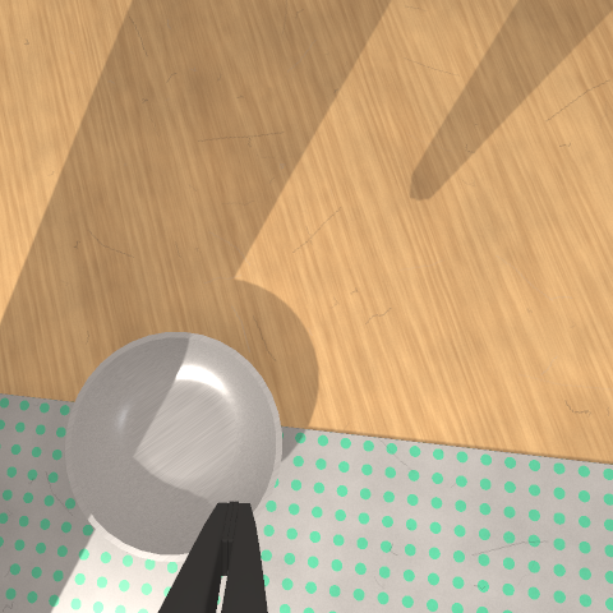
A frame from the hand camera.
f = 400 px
If the end effector wanted to touch the point at (497, 342), how should it shift along each of its own axes? [centimeters] Count right and down and forward as positive.
[+14, -4, +10]
Is 27 cm more than the distance from the fingertips to the point at (331, 414)?
Yes
From the wrist camera view, how far is the bowl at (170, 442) from the fingertips? [centimeters]
11
